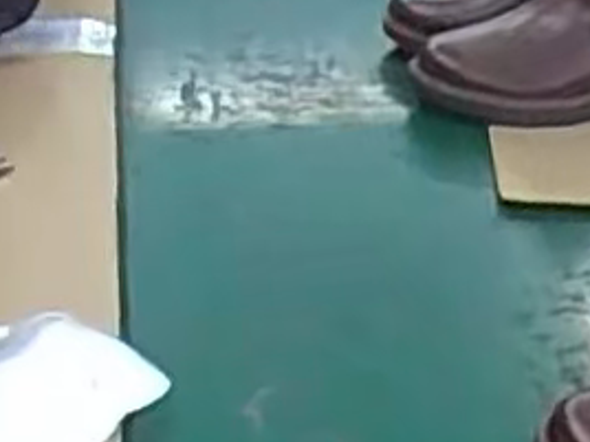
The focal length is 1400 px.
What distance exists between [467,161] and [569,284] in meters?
0.155

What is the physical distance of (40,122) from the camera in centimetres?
109.5

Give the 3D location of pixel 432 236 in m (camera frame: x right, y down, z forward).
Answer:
(0.097, 0.011, 0.981)

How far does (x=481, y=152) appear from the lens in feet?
3.508

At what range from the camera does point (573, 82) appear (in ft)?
3.571

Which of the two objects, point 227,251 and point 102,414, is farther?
point 227,251

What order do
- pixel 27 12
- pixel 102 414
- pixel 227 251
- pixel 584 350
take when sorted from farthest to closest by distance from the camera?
pixel 27 12 > pixel 227 251 > pixel 584 350 > pixel 102 414

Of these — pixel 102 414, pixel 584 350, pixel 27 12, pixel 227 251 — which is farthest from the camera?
pixel 27 12

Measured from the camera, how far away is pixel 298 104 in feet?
3.671

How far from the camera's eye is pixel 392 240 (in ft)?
3.209

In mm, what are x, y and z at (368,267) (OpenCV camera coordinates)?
(50, 32, 956)

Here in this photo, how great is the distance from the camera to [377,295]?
92.7 centimetres

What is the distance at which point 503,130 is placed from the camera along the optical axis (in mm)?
1073

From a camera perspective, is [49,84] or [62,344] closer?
[62,344]

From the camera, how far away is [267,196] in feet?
3.354

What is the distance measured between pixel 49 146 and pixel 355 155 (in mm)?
238

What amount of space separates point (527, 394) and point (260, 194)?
10.50 inches

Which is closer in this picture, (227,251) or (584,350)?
(584,350)

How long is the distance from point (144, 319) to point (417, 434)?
201 millimetres

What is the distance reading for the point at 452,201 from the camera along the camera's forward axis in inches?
39.90

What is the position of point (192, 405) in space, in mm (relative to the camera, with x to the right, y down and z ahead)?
(-60, 109, 833)

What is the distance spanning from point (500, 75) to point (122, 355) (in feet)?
1.395

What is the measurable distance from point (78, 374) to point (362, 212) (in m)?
0.278
